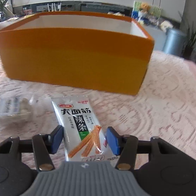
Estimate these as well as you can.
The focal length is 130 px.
Checking the white spicy-strip snack packet at pixel [80, 127] against the grey bin at pixel [174, 40], the farther from the camera turns out to be the grey bin.
Point [12, 1] lies at roughly 133.7 centimeters from the camera.
From the lens, point [41, 58] is about 21.2 centimeters away.
Between the white spicy-strip snack packet at pixel [80, 127] and the grey bin at pixel [174, 40], the distance is 154.4 centimeters.
Point [157, 62] is at a depth of 38.8 centimeters.
A string stretched from point [182, 38] to point [157, 62] would measure 121.1 centimeters.
